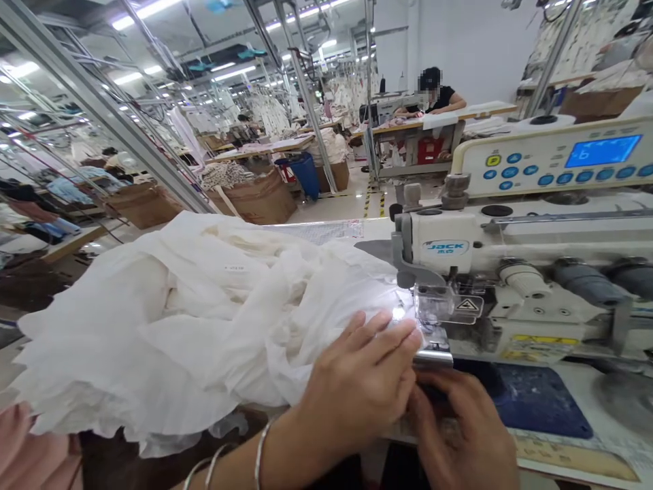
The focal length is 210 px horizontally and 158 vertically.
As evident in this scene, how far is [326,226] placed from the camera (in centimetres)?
63.2

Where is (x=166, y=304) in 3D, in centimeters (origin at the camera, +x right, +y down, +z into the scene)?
(-31.9, 15.6, 43.4)

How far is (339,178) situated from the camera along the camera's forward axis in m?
2.460

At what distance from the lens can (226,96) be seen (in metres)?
3.884

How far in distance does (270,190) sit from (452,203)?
1.825 m

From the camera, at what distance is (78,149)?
384.2 cm

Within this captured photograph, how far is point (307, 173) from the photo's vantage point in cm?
201.3

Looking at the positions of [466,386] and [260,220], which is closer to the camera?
[466,386]

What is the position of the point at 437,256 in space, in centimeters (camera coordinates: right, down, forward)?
(9.2, 1.2, 17.4)

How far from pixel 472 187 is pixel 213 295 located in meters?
0.414

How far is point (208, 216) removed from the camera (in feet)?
1.676

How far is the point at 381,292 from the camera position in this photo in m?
0.253

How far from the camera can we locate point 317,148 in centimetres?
203.9

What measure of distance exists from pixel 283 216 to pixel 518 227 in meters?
1.947

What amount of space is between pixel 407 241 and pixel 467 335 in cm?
17.1

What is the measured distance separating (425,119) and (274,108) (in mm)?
3013

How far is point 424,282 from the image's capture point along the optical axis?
0.177 meters

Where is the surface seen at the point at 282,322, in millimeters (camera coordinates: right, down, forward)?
(-57, 134, 279)

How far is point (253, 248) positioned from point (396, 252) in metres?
0.392
